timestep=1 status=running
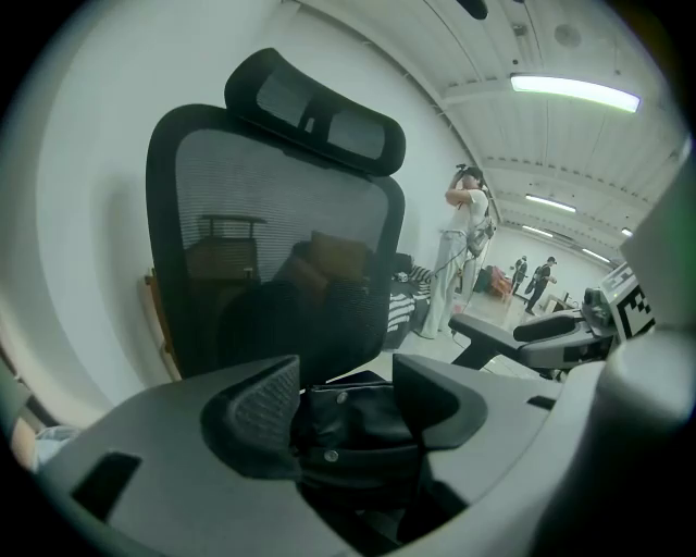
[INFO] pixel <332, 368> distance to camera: 352 millimeters
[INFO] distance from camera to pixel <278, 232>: 254 millimeters
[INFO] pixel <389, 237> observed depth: 418 millimeters
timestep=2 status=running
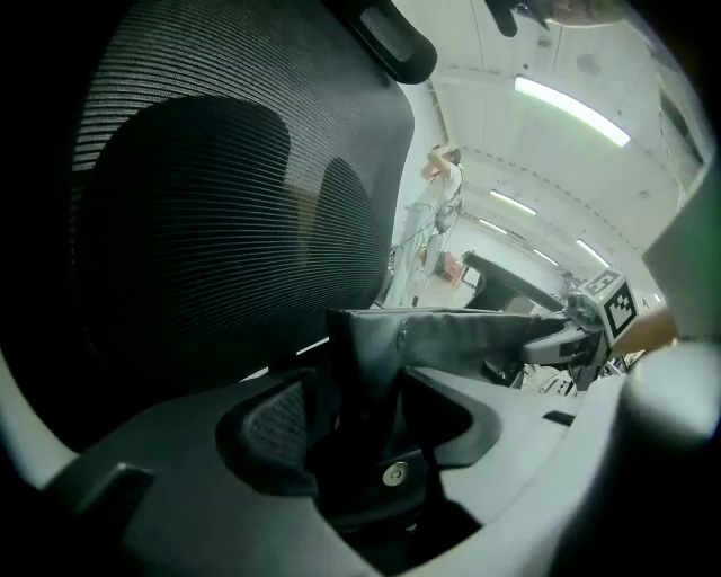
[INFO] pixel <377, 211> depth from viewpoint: 273 millimeters
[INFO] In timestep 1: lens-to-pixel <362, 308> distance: 385 millimeters
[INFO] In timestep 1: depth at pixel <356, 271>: 361 millimeters
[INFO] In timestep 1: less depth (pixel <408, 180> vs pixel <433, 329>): pixel <433, 329>
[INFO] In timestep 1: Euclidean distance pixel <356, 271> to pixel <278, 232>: 180 millimeters
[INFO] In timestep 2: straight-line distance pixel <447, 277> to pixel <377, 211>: 5627 millimeters
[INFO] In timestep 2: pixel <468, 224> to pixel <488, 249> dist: 1393 millimeters
